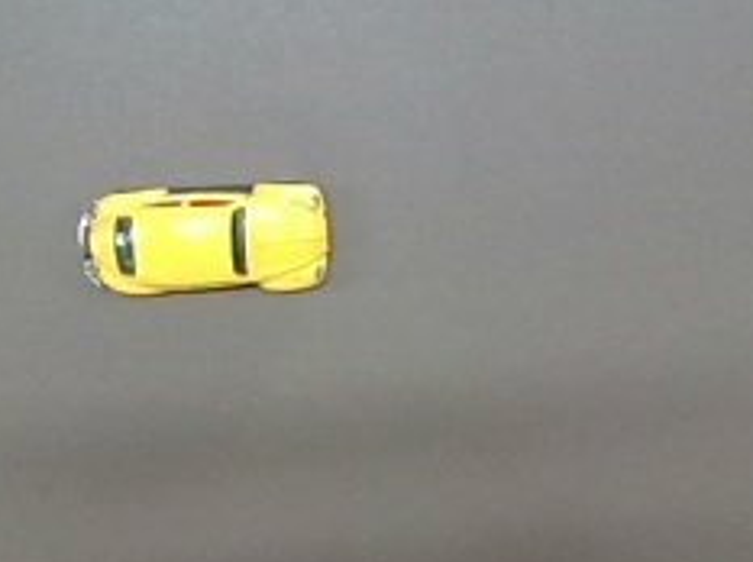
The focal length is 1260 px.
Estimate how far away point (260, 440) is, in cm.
59.2
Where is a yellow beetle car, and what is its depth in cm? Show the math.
Position in the image: (205, 240)
Opposite edges: (82, 242), (330, 236)
Span in the image = √((330 - 82)² + (242 - 236)²) = 248 px
Actual span ≈ 10.9 cm
Distance from the camera = focal length × actual span / span in the image = 1260 × 10.9 / 248 = 55.4 cm
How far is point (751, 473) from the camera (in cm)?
59.3
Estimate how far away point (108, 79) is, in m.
0.559
